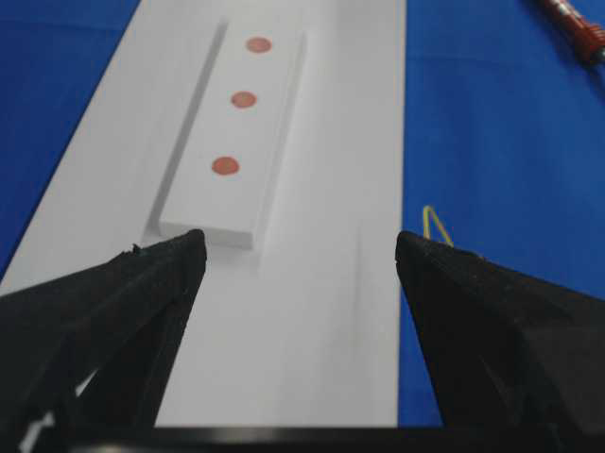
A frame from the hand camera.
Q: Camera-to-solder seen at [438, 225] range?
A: 36.3 centimetres
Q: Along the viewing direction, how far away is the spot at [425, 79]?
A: 46.1 centimetres
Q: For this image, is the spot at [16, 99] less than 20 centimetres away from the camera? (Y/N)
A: N
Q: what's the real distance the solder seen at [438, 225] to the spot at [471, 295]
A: 26.7 centimetres
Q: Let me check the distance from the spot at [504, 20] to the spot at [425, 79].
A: 12.5 centimetres
